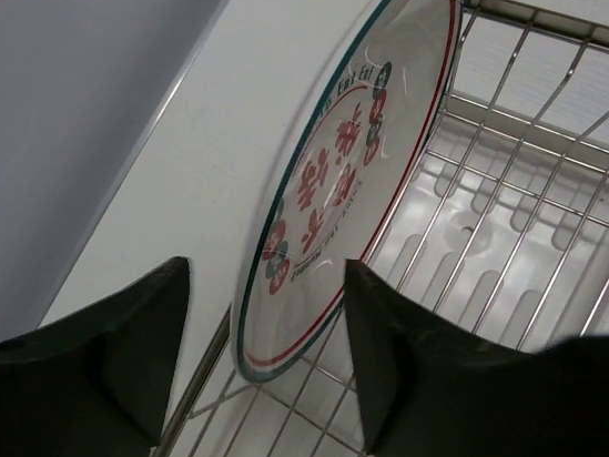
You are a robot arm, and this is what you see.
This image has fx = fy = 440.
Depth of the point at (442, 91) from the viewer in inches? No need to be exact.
It's about 10 inches away.
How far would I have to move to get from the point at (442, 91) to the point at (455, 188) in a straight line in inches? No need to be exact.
It comes to 3 inches.
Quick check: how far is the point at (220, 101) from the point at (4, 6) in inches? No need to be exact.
Straight line: 7 inches.
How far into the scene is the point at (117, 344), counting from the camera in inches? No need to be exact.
About 3 inches from the camera.
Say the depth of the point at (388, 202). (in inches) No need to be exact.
Roughly 12 inches.
